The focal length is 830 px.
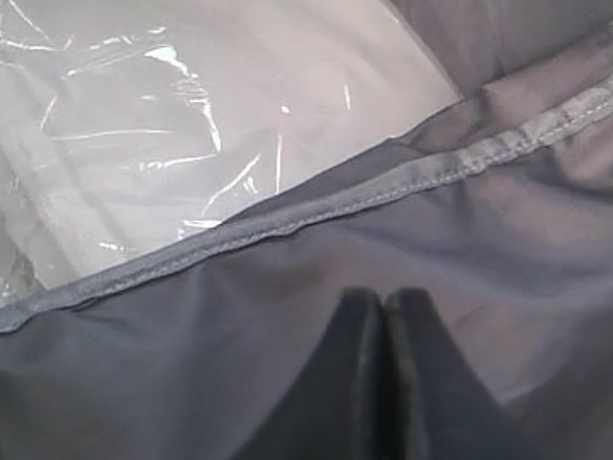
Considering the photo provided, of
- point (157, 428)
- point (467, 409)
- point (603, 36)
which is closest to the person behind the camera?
point (467, 409)

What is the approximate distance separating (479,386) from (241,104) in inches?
11.25

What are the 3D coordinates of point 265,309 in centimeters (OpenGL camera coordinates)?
(-1.3, -2.5, -27.8)

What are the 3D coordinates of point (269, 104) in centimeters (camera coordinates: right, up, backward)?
(-1.7, 5.5, -36.6)

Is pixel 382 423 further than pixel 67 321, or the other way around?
pixel 67 321

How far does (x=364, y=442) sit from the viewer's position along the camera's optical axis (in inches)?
3.20

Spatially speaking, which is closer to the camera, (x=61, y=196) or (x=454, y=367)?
(x=454, y=367)

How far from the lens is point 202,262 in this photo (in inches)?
10.78

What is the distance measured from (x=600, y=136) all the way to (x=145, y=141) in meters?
0.186

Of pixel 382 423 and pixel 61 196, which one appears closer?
pixel 382 423

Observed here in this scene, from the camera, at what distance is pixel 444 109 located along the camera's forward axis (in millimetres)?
360

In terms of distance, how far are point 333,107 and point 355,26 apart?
0.048 meters

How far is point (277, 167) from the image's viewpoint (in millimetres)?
351

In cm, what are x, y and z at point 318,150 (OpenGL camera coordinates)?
(0.5, 3.4, -35.9)

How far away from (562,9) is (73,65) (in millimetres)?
205

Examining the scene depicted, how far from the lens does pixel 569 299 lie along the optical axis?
309 mm

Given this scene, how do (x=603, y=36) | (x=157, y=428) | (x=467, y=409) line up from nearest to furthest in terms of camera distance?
1. (x=467, y=409)
2. (x=157, y=428)
3. (x=603, y=36)

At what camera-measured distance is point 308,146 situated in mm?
359

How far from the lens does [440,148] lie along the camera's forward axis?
0.338m

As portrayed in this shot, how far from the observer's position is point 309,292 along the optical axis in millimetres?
287

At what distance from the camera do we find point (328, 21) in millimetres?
390

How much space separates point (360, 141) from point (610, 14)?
0.391 feet

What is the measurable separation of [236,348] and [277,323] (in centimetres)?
1.7
